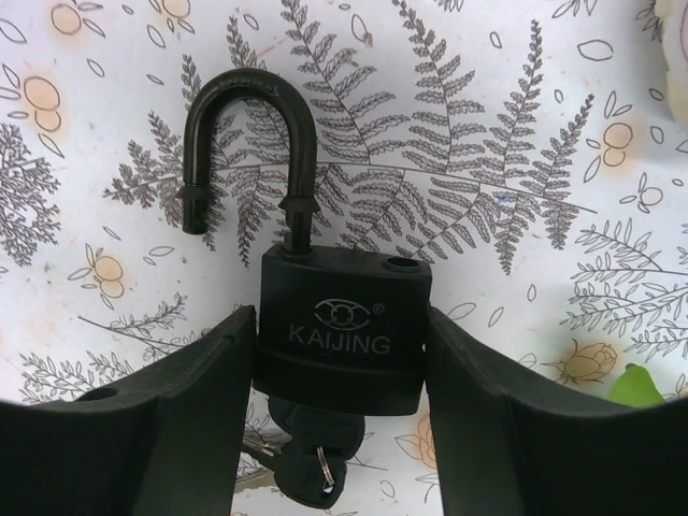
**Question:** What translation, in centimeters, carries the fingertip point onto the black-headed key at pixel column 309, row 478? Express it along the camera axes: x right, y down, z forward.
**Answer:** [-1.2, 6.2, 0.8]

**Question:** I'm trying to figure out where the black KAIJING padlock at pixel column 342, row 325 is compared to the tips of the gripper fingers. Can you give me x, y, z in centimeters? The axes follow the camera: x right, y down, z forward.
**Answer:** [0.1, 0.0, -2.1]

